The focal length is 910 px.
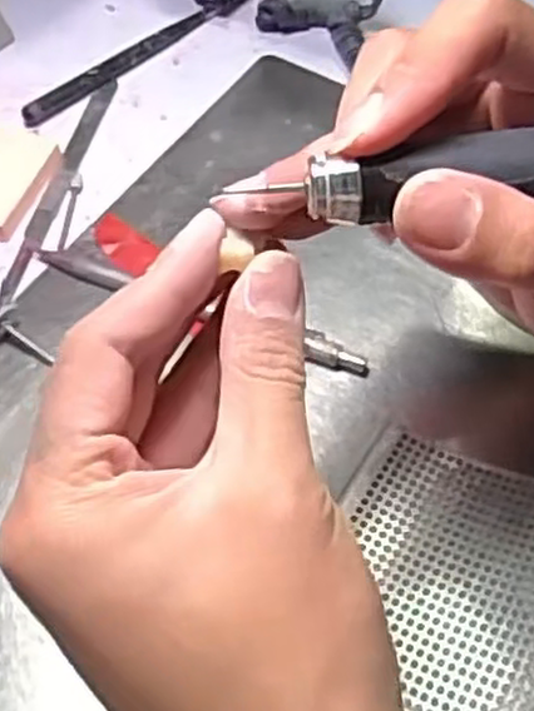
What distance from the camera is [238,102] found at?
41.8 centimetres

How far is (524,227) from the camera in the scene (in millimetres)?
192

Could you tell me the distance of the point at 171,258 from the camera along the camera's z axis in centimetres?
21.1

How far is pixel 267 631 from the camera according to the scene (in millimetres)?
184

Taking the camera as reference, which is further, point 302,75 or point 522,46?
point 302,75

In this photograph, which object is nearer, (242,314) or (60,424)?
(60,424)

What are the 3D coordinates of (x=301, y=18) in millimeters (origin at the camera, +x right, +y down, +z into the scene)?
(17, -171, 441)

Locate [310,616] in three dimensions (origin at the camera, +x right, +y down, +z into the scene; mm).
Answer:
(9, 50, 186)

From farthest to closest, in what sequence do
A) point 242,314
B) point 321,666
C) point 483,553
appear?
point 483,553 → point 242,314 → point 321,666

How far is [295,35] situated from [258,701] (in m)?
0.350

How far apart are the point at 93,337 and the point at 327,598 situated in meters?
0.074

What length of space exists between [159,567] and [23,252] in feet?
0.707

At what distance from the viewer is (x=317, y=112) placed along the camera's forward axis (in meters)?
0.419

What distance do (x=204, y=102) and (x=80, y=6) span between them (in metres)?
0.104

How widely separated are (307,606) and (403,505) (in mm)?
122

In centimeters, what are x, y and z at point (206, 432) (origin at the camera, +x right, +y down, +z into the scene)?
(-1.5, 1.8, 23.0)

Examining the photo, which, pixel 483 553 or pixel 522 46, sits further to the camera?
pixel 483 553

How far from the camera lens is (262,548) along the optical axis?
0.188 meters

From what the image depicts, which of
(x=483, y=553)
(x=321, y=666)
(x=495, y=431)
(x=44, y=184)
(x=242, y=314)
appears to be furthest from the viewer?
(x=44, y=184)

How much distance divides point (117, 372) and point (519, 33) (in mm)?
118

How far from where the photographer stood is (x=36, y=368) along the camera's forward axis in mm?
341

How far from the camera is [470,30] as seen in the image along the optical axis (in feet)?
0.638

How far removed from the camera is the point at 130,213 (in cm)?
38.0
